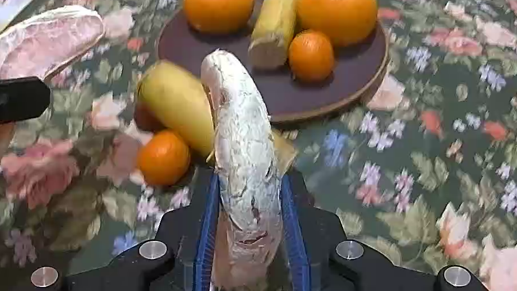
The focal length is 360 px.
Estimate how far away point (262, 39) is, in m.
0.26
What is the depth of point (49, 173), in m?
0.21
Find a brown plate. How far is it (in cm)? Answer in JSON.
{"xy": [359, 69], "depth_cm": 26.4}
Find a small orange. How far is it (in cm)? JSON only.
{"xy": [165, 157], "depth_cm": 20.0}
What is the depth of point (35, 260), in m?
0.17
